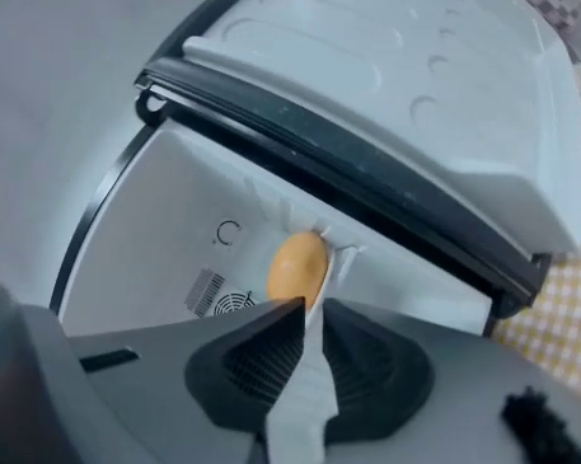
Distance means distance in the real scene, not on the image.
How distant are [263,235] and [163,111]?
246 mm

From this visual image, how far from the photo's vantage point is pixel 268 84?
0.348ft

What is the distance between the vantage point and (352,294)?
336 millimetres

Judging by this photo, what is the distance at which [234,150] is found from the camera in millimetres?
154

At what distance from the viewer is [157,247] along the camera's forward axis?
0.236 metres

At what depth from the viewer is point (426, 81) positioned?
96 mm

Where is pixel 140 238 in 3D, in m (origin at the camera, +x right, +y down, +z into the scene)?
(-0.177, 0.013, 0.203)

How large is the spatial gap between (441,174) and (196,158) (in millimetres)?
222

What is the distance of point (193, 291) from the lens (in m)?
0.335

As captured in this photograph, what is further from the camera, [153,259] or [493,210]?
[153,259]

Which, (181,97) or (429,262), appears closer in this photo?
(181,97)

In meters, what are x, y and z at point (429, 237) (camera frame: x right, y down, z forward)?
(0.097, 0.006, 0.115)

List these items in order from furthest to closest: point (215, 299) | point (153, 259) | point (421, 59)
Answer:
1. point (215, 299)
2. point (153, 259)
3. point (421, 59)

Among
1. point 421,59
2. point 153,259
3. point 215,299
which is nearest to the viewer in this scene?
point 421,59

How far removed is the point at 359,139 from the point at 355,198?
1.57 inches

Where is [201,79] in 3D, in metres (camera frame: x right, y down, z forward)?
(-0.067, -0.105, 0.106)

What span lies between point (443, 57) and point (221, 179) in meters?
0.253

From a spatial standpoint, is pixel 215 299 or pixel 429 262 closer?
pixel 429 262

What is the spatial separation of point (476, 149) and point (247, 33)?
0.664 ft

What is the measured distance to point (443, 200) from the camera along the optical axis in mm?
101

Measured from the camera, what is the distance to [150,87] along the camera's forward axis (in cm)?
11.8

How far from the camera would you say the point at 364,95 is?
0.101 m

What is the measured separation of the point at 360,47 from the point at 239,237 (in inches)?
12.79
